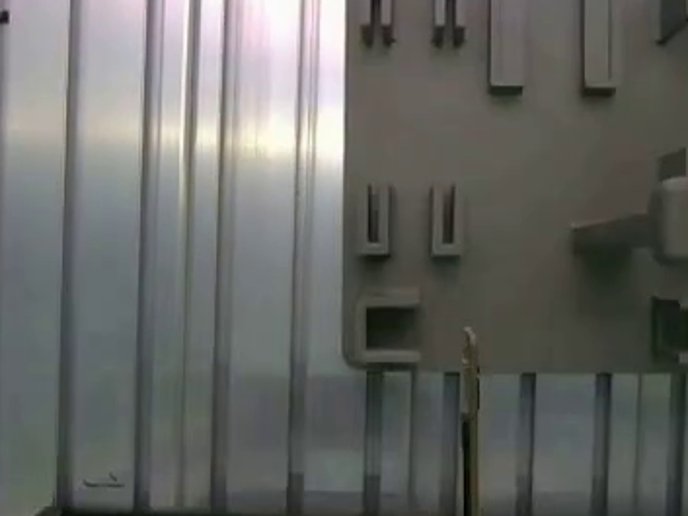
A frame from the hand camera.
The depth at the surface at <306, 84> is 41 cm.
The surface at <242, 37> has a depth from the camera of 41 cm.
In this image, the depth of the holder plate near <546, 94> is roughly 39 cm.
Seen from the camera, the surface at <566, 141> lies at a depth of 39 cm.
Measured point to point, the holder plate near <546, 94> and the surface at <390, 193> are 9 cm apart.
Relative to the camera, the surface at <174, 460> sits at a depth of 41 cm.
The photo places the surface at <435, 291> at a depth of 39 cm.
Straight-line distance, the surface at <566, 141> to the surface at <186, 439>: 25 cm.
